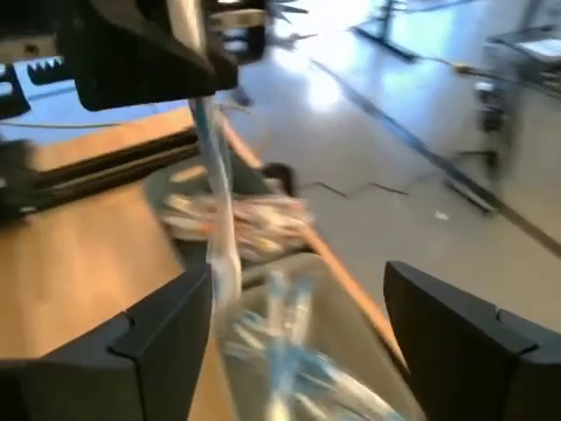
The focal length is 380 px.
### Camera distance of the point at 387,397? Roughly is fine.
I'd say 31 cm.

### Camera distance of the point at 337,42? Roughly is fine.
I'd say 314 cm.

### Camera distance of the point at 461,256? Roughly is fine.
I'd say 158 cm.

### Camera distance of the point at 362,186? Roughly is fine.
I'd say 189 cm.

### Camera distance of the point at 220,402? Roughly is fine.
I'd say 38 cm.

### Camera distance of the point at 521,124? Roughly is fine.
I'd say 228 cm.

